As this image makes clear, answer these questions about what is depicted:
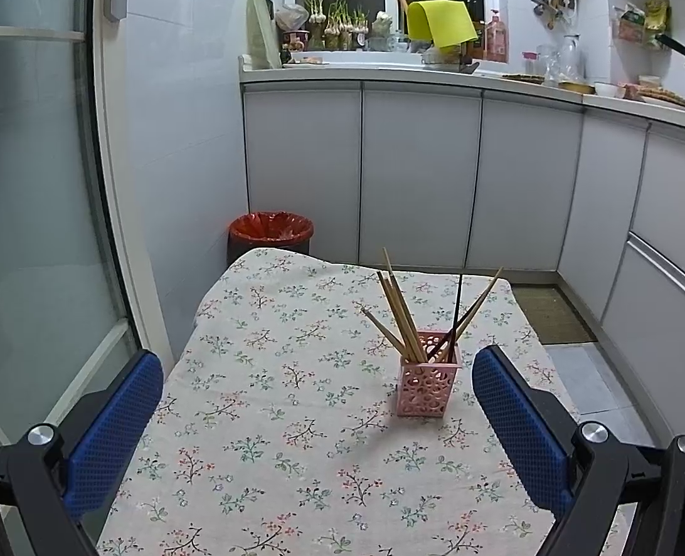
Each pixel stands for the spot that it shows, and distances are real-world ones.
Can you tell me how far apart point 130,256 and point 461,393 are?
49.7 centimetres

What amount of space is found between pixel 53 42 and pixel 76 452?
393 millimetres

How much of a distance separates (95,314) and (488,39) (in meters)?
1.849

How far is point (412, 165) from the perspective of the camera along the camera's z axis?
1.221 meters

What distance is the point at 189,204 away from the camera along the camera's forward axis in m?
0.869

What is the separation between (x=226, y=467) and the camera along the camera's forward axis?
413 mm

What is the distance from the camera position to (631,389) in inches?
33.13

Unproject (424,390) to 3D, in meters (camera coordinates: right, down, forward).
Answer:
(0.107, 0.147, 0.481)

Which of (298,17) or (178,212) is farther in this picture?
(298,17)

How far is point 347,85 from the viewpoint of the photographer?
1.111m

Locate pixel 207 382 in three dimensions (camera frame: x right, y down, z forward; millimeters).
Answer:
(-199, 159, 542)

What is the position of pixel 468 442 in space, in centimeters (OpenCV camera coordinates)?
(16.6, 21.7, 45.4)

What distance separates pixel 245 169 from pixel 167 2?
68.7 cm

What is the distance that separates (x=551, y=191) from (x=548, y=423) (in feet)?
4.537

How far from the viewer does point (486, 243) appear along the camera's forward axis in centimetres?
133.9

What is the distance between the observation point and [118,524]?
12.17 inches

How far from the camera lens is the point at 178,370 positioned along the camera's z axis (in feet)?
1.767

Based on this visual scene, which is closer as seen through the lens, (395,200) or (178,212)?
(178,212)

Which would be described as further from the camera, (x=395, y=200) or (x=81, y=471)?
(x=395, y=200)

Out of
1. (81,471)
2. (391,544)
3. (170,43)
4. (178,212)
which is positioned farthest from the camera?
(178,212)

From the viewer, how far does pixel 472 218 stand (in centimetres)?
129.4

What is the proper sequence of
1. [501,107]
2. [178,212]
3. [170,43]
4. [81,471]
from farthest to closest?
[501,107] > [178,212] > [170,43] > [81,471]

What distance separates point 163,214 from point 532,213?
1191mm
